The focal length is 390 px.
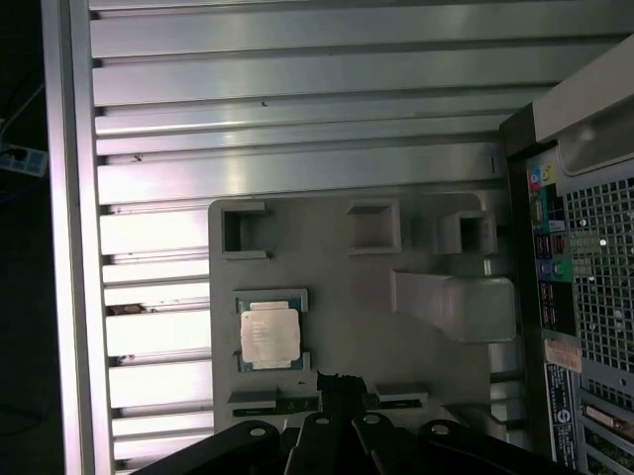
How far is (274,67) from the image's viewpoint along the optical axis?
31.9cm

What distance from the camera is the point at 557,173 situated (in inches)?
10.68

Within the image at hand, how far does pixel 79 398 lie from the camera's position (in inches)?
11.81

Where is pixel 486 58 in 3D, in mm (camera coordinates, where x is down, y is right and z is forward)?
(-155, 144, 327)

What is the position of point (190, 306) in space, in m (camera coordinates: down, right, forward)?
(0.050, -0.098, 0.308)

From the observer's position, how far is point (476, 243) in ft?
0.956

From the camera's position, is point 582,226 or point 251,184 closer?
point 582,226

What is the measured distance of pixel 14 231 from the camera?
107.5cm

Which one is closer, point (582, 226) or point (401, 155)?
point (582, 226)

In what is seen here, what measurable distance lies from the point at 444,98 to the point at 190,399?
0.318 meters

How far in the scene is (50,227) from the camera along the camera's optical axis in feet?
3.539

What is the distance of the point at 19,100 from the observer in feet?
3.598

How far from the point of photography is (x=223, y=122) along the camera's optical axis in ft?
1.036

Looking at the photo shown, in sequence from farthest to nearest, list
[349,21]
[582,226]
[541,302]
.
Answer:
1. [349,21]
2. [541,302]
3. [582,226]

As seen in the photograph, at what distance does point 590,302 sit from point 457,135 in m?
0.159

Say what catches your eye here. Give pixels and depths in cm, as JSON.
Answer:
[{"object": "cpu", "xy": [269, 334], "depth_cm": 28.9}, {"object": "grey tray", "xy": [357, 317], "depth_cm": 30.7}]

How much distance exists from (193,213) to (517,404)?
303 mm

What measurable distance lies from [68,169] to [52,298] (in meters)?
0.956
